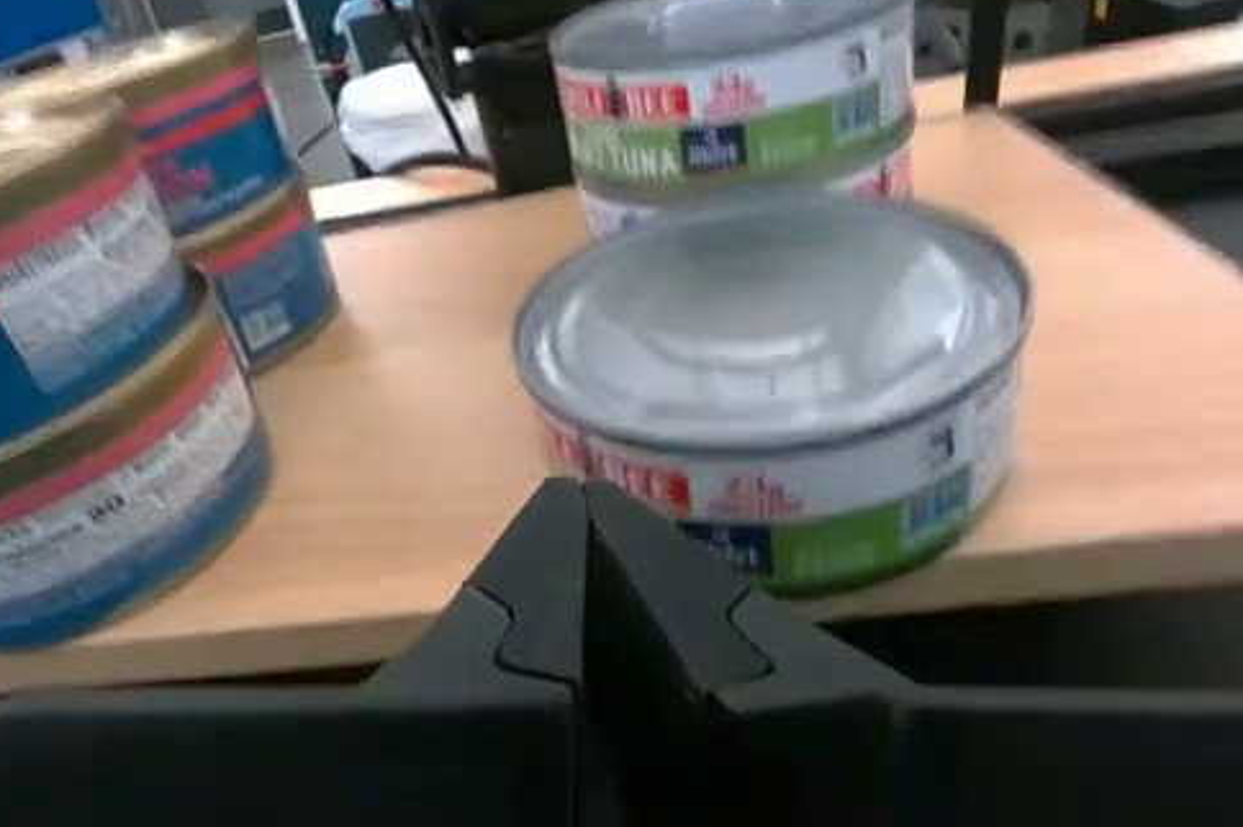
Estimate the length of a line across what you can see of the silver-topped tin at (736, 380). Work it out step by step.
Physical size ≈ 8.2 cm
Edges: (513, 347), (1013, 423)
Apparent size = √((1013 - 513)² + (423 - 347)²) = 506 px
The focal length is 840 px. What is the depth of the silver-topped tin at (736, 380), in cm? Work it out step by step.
Distance from the camera = focal length · physical size / apparent size = 840 · 8.2 / 506 = 13.6 cm
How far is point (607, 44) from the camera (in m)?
0.198
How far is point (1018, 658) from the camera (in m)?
0.161
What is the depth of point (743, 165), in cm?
18.1
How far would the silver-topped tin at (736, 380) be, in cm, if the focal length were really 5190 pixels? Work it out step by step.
Distance from the camera = focal length · physical size / apparent size = 5190 · 8.2 / 506 = 84.1 cm
